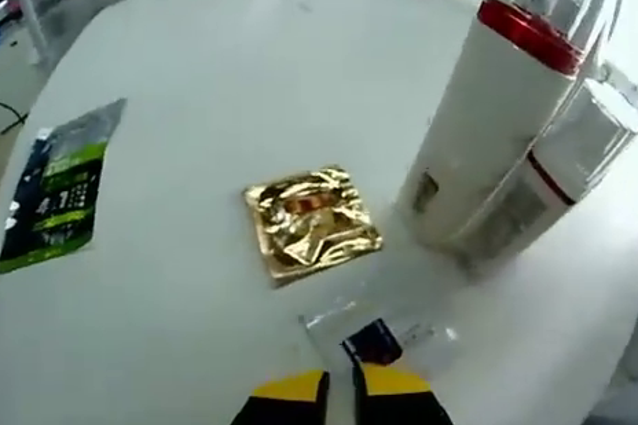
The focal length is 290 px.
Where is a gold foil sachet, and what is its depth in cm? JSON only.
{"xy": [310, 222], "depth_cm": 16.0}
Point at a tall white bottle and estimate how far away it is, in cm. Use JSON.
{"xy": [486, 125], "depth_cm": 9.2}
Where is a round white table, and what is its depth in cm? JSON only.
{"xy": [224, 57], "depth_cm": 25.4}
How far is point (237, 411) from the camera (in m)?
0.109
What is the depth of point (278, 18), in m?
0.329
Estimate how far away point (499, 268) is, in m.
0.158
